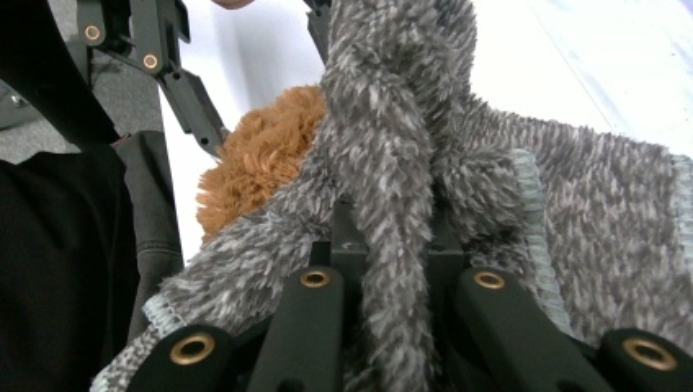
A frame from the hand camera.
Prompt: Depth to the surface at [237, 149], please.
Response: It's about 15.1 cm away.

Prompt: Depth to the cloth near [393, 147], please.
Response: It's about 7.9 cm away.

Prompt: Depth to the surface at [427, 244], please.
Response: It's about 7.8 cm away.

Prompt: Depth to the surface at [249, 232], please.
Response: It's about 9.3 cm away.

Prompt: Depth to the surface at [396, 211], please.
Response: It's about 7.7 cm away.

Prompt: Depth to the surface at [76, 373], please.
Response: It's about 25.0 cm away.

